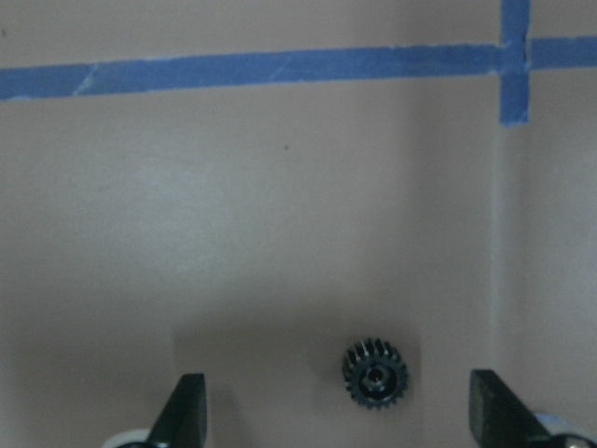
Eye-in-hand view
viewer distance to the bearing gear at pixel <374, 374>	0.151 metres
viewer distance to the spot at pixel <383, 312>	0.154 metres
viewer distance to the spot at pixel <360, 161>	0.146 metres
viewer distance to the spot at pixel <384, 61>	0.142 metres
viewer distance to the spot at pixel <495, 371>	0.159 metres
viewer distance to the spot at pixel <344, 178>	0.147 metres
